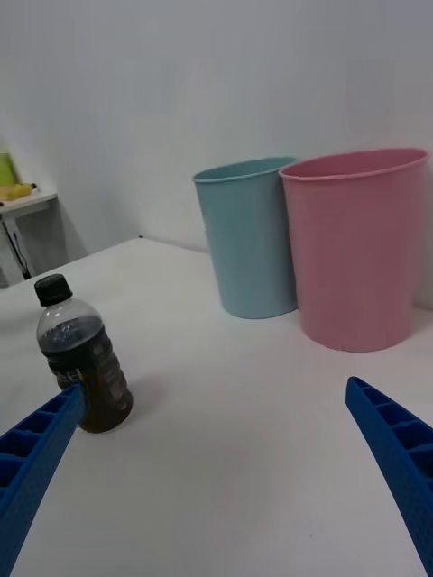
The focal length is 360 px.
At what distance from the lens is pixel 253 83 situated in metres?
0.574

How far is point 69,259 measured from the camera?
197.1 cm

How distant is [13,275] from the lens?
1.662 meters

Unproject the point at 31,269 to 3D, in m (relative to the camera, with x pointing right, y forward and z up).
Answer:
(-1.633, 3.172, 0.199)

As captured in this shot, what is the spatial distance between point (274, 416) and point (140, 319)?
0.333 meters

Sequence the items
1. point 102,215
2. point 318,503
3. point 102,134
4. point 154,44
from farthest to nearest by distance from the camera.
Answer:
1. point 102,215
2. point 102,134
3. point 154,44
4. point 318,503

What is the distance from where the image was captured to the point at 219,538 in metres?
0.278

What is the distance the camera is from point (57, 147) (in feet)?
4.541

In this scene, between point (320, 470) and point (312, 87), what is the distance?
19.30 inches

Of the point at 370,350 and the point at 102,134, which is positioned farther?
the point at 102,134

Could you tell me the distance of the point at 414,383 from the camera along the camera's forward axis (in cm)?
38.3

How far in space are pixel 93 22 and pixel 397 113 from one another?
0.782 metres

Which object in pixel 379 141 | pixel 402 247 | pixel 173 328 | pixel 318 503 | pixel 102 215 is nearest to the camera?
pixel 318 503

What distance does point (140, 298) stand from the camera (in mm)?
712

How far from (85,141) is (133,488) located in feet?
3.704

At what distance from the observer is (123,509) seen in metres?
0.313

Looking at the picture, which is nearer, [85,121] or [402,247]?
[402,247]

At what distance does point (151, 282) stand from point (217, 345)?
31.6 cm

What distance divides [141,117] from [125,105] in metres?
0.069

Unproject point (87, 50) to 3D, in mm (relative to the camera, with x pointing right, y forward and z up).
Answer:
(-328, 913, 630)

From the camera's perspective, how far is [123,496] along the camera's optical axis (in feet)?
1.071

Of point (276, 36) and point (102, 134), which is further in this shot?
point (102, 134)

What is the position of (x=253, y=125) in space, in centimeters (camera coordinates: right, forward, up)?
(7.1, 61.0, 28.6)
